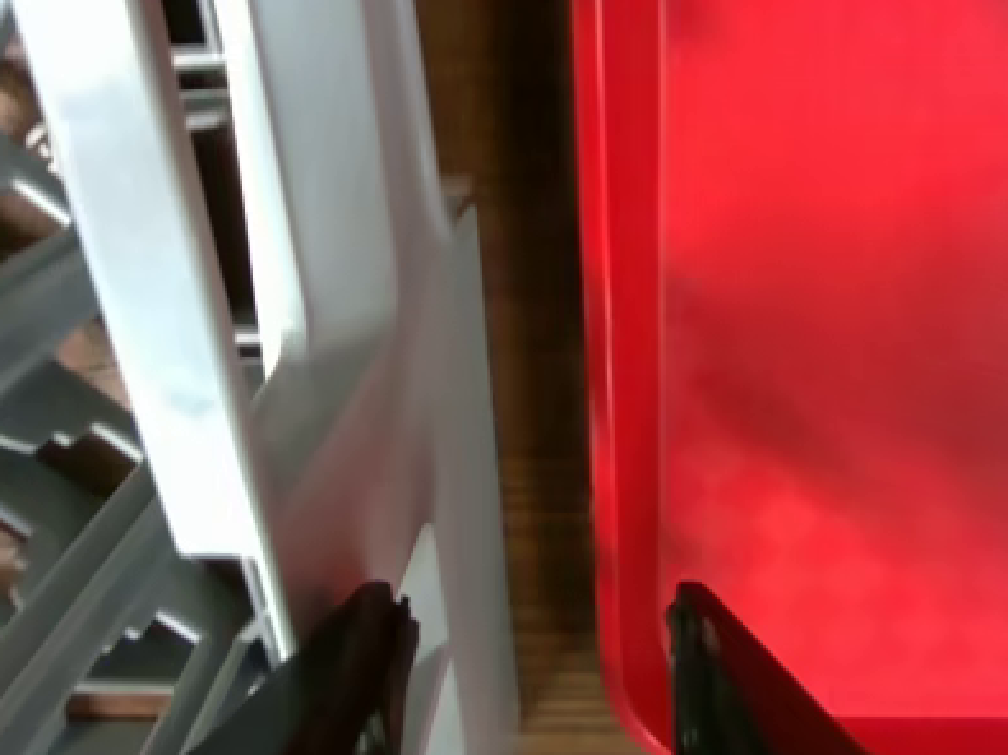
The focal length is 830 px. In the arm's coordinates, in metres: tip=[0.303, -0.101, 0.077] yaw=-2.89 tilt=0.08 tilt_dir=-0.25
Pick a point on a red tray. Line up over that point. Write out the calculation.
Red tray: pixel (965, 87)
Going straight down, the gripper lands at: (565, 323)
Error right in the image ≈ 0.073 m
Error up in the image ≈ 0.050 m
Image right, in the arm's axes = (cos(yaw), sin(yaw)) = (cos(-2.89), sin(-2.89)) = (-0.969, -0.249)
Image up, in the arm's axes = (-sin(yaw), cos(yaw)) = (0.249, -0.969)
Move = error right × image right + error up × image up = 0.073 × (-0.969, -0.249) + 0.050 × (0.249, -0.969) = (-0.058, -0.067) m
New position = tip + move = (0.303, -0.101) + (-0.058, -0.067) = (0.245, -0.168) m
Length of the move = √((-0.058)² + (-0.067)²) = 0.089 m
Lined up before moving (within 0.02 m)? 0.089 ≥ 0.02, so no
